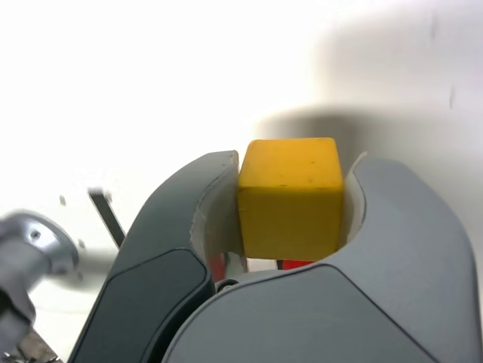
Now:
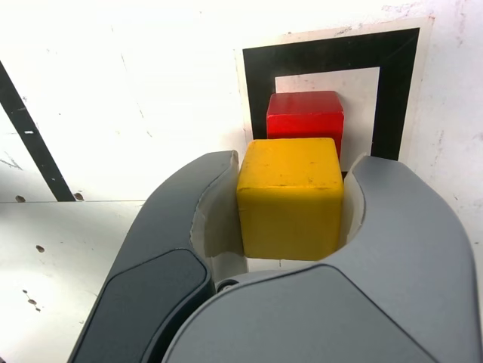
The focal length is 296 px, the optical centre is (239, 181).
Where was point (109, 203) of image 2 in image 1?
hidden
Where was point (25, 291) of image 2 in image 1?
hidden
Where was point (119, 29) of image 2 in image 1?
hidden
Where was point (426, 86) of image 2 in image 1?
hidden
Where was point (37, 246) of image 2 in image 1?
hidden
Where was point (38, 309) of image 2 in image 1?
hidden
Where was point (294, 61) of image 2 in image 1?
hidden
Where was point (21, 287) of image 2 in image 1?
hidden
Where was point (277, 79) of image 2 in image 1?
hidden
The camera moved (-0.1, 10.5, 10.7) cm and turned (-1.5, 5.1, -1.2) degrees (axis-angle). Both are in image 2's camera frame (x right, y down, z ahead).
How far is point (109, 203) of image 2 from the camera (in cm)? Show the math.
Match in image 1: hidden, so can't triangulate
Estimated depth ≈ 26.4 cm
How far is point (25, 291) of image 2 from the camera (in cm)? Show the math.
Match in image 1: hidden, so can't triangulate
Estimated depth ≈ 36.8 cm
